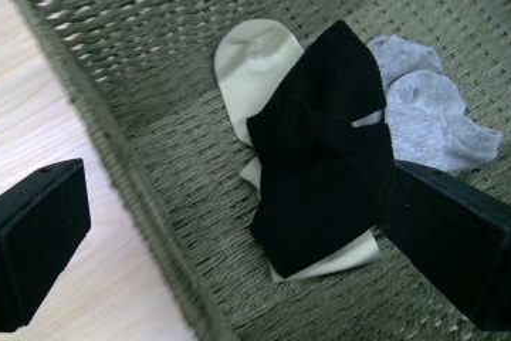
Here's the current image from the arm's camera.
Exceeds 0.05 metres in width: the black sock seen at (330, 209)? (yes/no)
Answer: Yes
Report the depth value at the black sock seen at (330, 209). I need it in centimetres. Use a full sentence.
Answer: Measured from the camera, the black sock seen at (330, 209) is 19.4 centimetres away.
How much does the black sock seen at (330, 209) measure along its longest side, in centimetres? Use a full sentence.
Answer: Based on the photo, the length of the black sock seen at (330, 209) is estimated at 14.6 centimetres.
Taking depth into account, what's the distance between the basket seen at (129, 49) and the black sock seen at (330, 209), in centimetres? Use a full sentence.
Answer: The distance from the basket seen at (129, 49) to the black sock seen at (330, 209) is 17.8 centimetres.
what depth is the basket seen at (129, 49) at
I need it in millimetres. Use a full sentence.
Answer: The basket seen at (129, 49) lies at roughly 223 millimetres from the camera.
